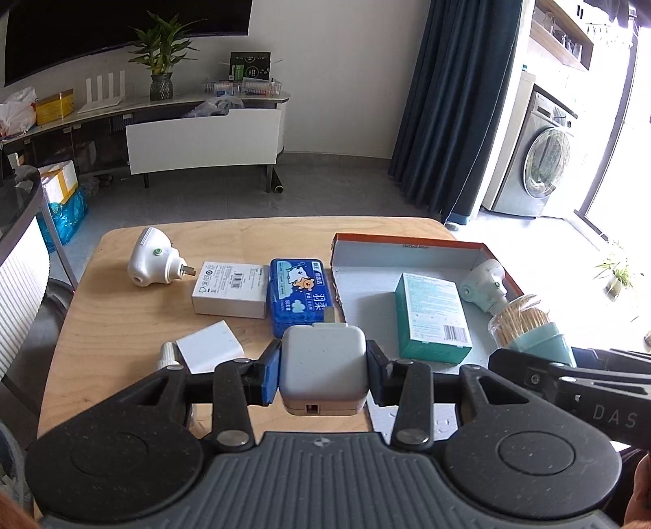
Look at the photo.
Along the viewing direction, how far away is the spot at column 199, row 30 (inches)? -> 36.9
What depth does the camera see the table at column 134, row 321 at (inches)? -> 10.7
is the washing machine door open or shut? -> it's shut
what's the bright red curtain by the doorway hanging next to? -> the curtain is actually dark blue, and it hangs next to the opening where the washing machine is.
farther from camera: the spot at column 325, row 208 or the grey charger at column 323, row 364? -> spot at column 325, row 208
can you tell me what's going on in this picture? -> a black robot gripper is holding a white power adapter above a wooden table with small boxes, a tray and white security cameras, in a room with a tv and a washing machine.
